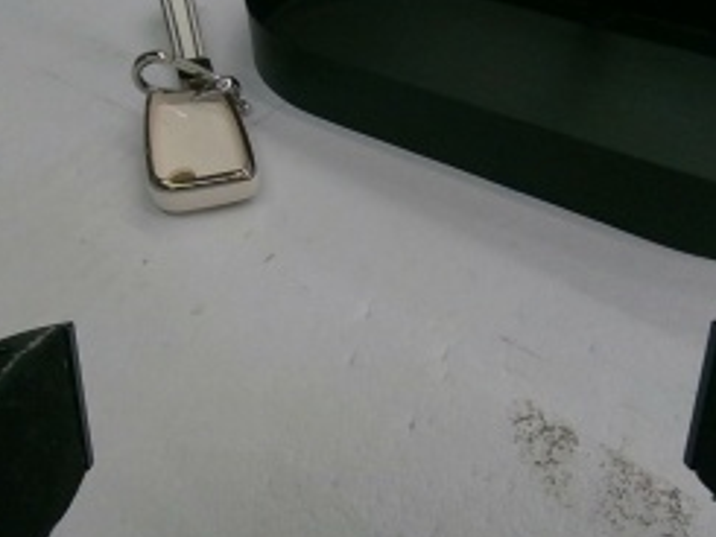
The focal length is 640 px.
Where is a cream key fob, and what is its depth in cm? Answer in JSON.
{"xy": [200, 153], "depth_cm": 24.1}
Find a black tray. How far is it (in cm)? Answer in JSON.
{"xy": [702, 106], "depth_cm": 26.7}
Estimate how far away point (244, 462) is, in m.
0.174
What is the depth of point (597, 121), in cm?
26.4
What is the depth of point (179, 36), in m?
0.306
